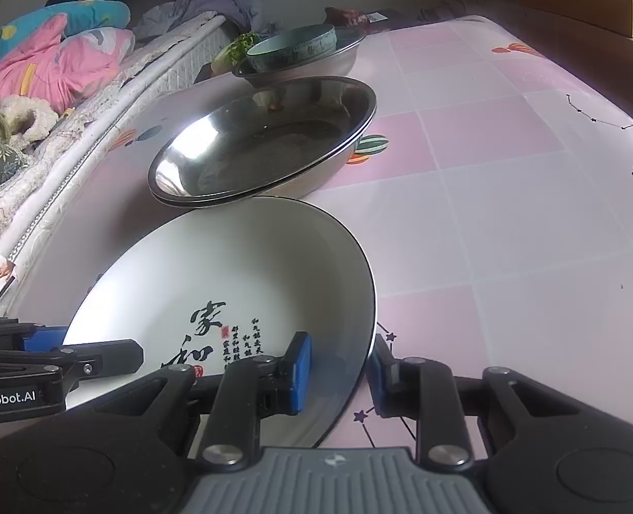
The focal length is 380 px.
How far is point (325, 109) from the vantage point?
1.104ft

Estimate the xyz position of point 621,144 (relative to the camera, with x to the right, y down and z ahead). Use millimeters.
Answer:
(237, -89, 222)

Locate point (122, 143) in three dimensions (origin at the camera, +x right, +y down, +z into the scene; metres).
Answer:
(-0.301, -0.174, 0.522)

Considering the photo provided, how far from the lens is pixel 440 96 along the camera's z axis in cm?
33.8

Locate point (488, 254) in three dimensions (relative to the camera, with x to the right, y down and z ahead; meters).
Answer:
(0.094, -0.001, 0.197)

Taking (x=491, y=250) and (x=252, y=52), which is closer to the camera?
(x=491, y=250)

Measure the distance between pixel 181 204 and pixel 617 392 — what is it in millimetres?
274

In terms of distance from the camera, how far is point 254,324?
197 mm

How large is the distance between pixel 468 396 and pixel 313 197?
0.696ft

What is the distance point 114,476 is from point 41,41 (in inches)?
45.49

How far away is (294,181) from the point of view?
24.2 centimetres

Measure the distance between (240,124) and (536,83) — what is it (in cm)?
30.5

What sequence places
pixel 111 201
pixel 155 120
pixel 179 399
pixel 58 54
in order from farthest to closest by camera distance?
pixel 58 54 > pixel 155 120 > pixel 111 201 > pixel 179 399

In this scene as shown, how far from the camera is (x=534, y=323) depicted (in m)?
0.161

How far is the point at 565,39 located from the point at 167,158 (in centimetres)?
100.9

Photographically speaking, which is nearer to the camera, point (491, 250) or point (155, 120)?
point (491, 250)

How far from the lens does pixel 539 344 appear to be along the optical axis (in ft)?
0.504

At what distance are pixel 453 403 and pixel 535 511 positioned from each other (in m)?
0.035

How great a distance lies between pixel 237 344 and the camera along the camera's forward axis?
193mm

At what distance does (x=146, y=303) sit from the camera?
0.226 metres

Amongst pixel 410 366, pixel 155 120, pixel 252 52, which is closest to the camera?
pixel 410 366

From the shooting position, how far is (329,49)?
0.419 m

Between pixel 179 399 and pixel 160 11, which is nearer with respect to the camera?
pixel 179 399
